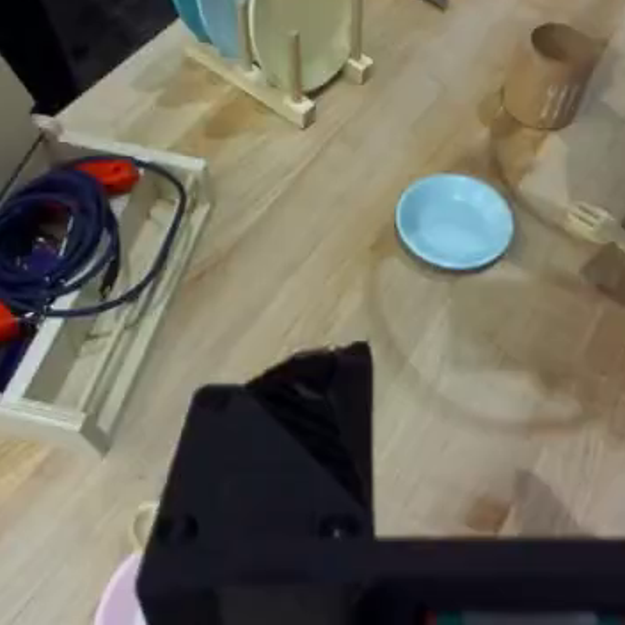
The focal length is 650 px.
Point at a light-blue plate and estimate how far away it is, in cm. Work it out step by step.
Pixel: (455, 222)
Endpoints: (395, 222), (514, 222)
Span in the image = 514 − 395 = 119 px
True span ≈ 8.1 cm
Depth = focal length × true span / span in the image = 650 × 8.1 / 119 = 44.2 cm
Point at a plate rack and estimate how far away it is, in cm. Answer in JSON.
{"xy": [277, 102], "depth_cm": 47.6}
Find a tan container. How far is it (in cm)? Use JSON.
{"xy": [553, 77], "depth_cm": 45.8}
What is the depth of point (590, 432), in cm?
37.4
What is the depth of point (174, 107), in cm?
48.5
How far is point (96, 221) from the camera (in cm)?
36.1
